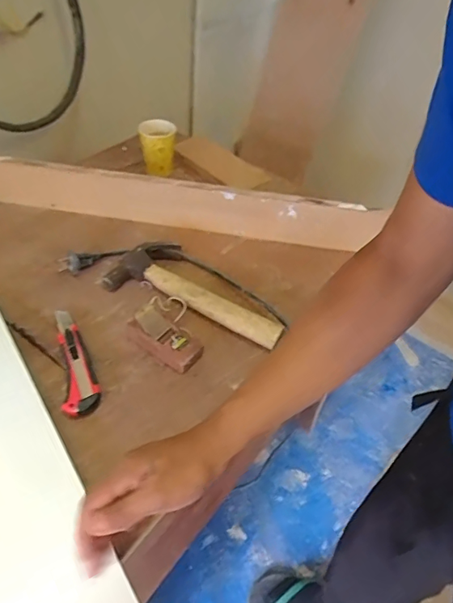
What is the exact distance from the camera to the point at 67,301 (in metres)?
0.696

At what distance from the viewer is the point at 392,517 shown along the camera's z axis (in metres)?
0.670

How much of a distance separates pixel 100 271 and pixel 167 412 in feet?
0.882

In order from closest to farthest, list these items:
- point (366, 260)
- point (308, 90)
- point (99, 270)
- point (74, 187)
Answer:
point (366, 260) → point (99, 270) → point (74, 187) → point (308, 90)

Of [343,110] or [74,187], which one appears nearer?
[74,187]

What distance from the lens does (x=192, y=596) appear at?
1.107m

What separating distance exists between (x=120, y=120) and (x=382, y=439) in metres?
1.146

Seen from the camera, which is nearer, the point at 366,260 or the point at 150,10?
the point at 366,260

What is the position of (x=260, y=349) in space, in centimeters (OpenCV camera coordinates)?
(4.8, 6.7, 65.5)

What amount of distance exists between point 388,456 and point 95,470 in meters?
1.067

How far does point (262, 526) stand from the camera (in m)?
1.237

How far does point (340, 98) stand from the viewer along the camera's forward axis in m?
1.187

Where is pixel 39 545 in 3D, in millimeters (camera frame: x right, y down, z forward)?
(-238, 310, 597)

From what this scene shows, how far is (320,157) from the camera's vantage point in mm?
1274

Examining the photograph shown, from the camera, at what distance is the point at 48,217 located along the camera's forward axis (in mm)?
841

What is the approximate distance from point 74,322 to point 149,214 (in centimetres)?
25.2

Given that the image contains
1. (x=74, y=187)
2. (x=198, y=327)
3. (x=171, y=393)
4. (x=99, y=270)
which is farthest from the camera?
(x=74, y=187)

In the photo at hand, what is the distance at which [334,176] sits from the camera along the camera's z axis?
1.325 metres

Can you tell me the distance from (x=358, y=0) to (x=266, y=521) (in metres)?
1.270

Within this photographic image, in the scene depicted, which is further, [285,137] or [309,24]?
[285,137]

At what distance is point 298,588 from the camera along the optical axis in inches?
42.93

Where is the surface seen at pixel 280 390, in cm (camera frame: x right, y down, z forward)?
(4.9, 8.2, 42.8)

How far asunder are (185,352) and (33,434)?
245 mm
